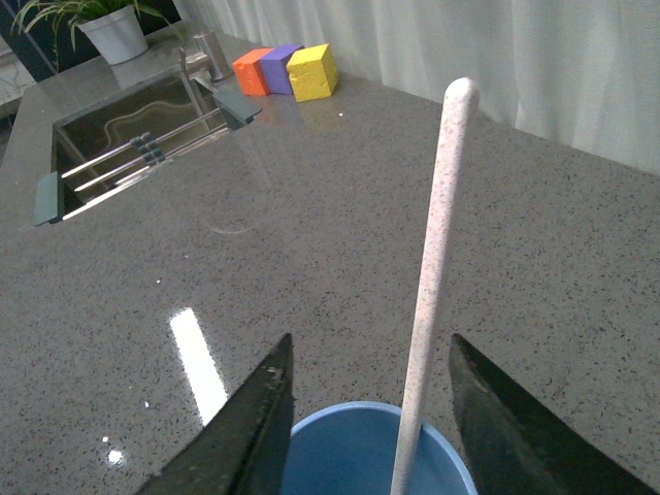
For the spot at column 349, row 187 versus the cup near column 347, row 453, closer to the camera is the cup near column 347, row 453.
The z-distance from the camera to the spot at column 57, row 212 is 60.5 centimetres.
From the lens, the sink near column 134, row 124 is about 102.5 centimetres away.
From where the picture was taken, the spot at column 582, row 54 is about 34.9 centimetres away.
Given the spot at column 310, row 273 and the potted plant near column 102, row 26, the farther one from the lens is the potted plant near column 102, row 26.
